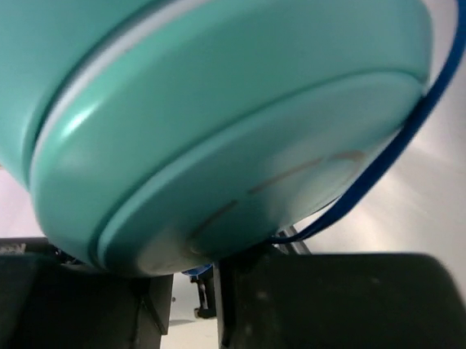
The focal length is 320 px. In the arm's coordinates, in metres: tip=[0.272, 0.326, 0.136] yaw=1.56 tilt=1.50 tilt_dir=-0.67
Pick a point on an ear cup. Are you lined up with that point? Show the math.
Ear cup: pixel (188, 105)
Where the gripper would land if lowered straight down: (436, 167)
Offset right in the picture ≈ -0.046 m
Offset up in the picture ≈ 0.098 m
Picture right, in the arm's axes = (cos(yaw), sin(yaw)) = (cos(1.56), sin(1.56)) = (0.011, 1.000)
Picture up, in the arm's axes = (-sin(yaw), cos(yaw)) = (-1.000, 0.011)
Move = offset right * picture right + offset up * picture up = -0.046 * (0.011, 1.000) + 0.098 * (-1.000, 0.011) = (-0.099, -0.045) m
New position = tip + move = (0.272, 0.326) + (-0.099, -0.045) = (0.173, 0.281) m
Length of the move = sqrt((-0.099)^2 + (-0.045)^2) = 0.109 m
Lined up (within 0.02 m)? 0.109 >= 0.02, so no
